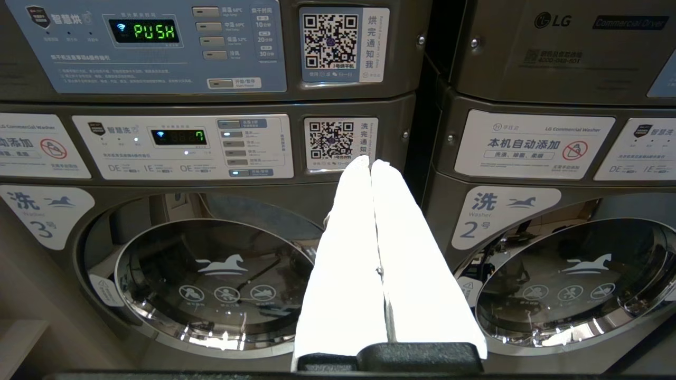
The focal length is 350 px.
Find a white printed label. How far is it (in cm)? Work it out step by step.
Pixel: (517, 145)
Edge pixels: (461, 142), (598, 149)
Span in pixels = sqrt((598 - 461)**2 + (149 - 142)**2) = 137 px
Real span ~ 19.3 cm
Distance = focal length * real span / span in pixels = 350 * 19.3 / 137 = 49.3 cm
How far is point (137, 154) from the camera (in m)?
0.484
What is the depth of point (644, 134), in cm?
47.4
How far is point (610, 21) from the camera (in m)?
0.380
